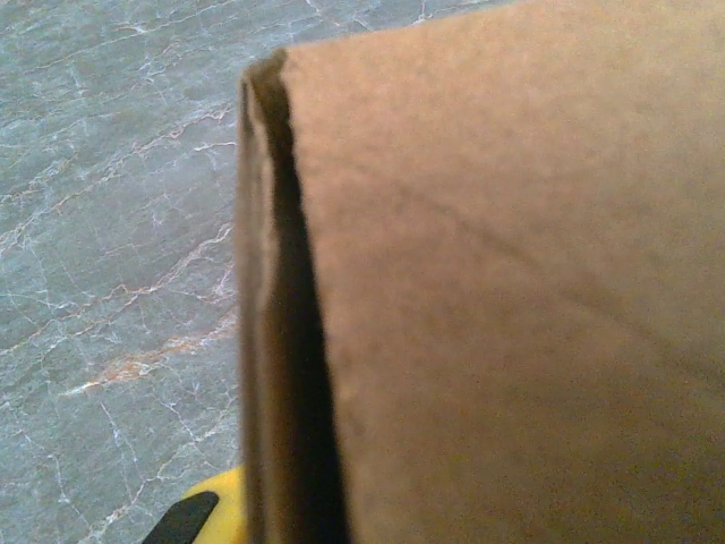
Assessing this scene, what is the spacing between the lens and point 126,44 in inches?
10.12

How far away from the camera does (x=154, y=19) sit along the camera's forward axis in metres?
0.265

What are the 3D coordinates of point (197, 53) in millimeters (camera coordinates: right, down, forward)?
(-89, -123, 248)

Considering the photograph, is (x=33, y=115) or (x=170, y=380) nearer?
(x=170, y=380)

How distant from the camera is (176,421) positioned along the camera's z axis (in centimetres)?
15.9

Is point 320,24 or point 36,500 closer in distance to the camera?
point 36,500

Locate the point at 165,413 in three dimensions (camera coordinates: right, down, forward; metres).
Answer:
(-0.069, 0.051, 0.161)

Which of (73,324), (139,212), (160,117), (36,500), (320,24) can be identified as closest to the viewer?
(36,500)

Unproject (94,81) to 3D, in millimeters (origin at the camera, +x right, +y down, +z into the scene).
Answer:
(-146, -107, 246)

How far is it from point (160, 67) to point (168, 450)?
20.3 centimetres

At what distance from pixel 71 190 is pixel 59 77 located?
0.086m

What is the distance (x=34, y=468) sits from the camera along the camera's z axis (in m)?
0.156

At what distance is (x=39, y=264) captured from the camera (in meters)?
0.194

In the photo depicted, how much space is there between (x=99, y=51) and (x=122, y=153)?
0.086 metres

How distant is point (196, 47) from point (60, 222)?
0.406ft

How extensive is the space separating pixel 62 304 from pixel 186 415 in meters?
0.076

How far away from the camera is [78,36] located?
264 mm

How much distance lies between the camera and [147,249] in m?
0.193

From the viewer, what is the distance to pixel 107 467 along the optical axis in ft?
0.506

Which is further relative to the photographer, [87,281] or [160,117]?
[160,117]

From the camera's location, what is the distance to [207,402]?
0.161m

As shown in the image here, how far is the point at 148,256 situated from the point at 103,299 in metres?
0.025

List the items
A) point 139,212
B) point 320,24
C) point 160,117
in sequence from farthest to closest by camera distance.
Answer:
point 320,24 > point 160,117 > point 139,212
